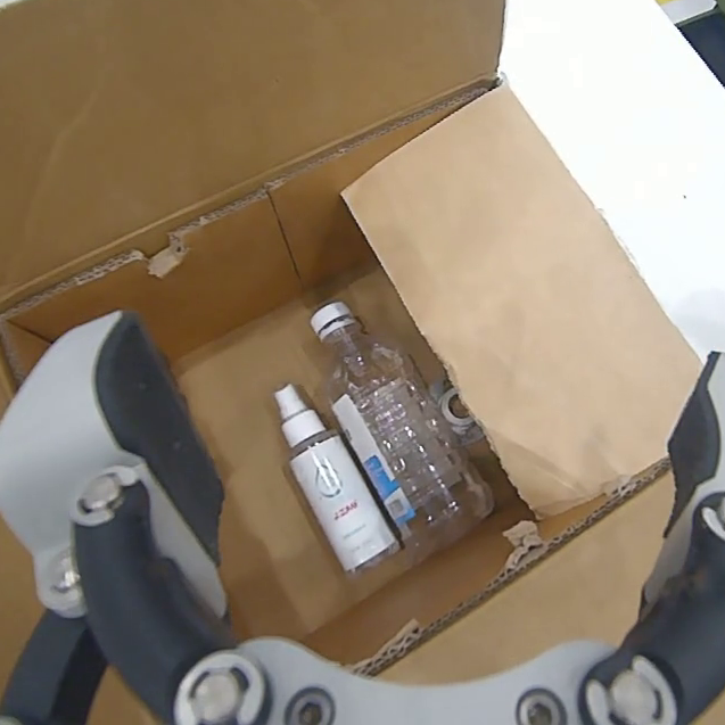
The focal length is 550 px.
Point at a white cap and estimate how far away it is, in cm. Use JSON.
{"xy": [296, 412], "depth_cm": 37.6}
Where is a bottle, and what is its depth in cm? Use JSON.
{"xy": [352, 520], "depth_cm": 34.6}
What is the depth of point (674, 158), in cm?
51.8
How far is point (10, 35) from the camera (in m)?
0.17
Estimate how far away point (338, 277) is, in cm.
43.7
